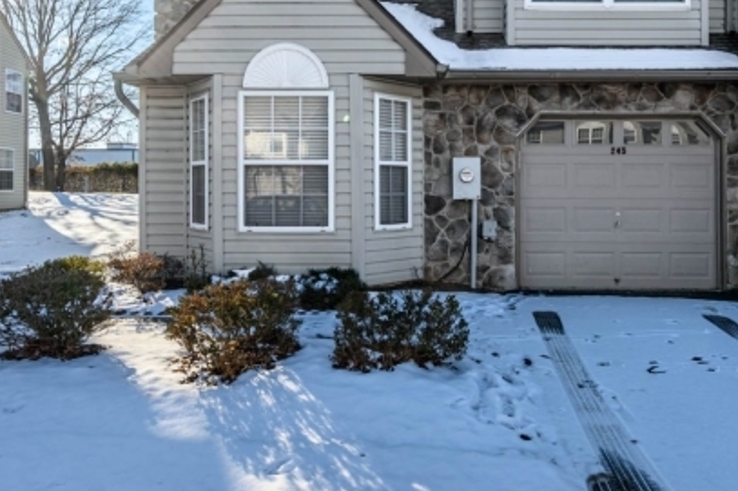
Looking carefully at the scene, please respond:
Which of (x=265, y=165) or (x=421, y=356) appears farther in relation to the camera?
(x=265, y=165)

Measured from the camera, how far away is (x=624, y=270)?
29.3ft

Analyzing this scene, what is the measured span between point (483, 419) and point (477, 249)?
15.7ft

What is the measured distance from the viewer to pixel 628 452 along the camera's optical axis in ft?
13.6

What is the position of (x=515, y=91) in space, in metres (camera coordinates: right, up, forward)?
(2.09, 2.19, 8.93)

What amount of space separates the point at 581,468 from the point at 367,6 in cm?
618

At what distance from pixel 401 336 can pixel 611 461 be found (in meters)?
2.09

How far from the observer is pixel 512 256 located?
912 cm

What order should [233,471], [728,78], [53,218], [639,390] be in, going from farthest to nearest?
[53,218] → [728,78] → [639,390] → [233,471]

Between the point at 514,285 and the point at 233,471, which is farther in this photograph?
the point at 514,285

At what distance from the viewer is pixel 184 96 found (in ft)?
31.9

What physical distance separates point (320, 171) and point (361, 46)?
5.49 feet

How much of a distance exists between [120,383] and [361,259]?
3683 millimetres

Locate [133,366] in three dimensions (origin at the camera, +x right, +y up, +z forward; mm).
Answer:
(-1878, -962, 5748)

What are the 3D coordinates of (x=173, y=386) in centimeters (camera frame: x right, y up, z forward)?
(-142, -103, 523)

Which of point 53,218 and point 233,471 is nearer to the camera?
point 233,471

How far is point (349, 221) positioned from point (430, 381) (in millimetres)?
3603

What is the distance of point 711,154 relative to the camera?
867 centimetres

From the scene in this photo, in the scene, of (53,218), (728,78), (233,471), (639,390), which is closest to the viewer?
(233,471)

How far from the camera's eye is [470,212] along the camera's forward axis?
921 centimetres

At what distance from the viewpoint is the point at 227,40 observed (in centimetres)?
836

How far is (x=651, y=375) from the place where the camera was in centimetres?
549

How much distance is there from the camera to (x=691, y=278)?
8.83 m
